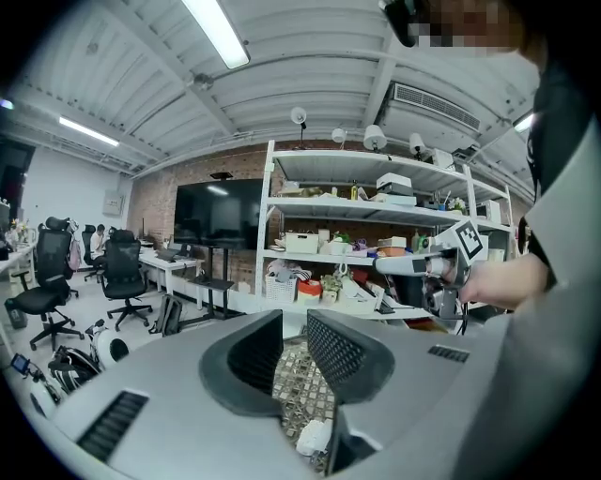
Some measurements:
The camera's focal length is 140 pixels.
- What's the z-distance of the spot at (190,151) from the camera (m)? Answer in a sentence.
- The spot at (190,151) appears at a camera distance of 1.89 m.
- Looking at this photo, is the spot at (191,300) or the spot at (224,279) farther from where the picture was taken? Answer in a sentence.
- Of the spot at (191,300) and the spot at (224,279), the one sitting further away is the spot at (191,300).
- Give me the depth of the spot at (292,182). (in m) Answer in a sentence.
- From the lens, the spot at (292,182) is about 1.23 m away.
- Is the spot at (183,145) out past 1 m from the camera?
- Yes.
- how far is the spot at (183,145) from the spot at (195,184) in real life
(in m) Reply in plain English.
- Straight-line distance, the spot at (195,184) to the spot at (183,145): 1.83 m.
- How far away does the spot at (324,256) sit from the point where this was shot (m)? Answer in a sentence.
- The camera depth at the spot at (324,256) is 1.02 m.
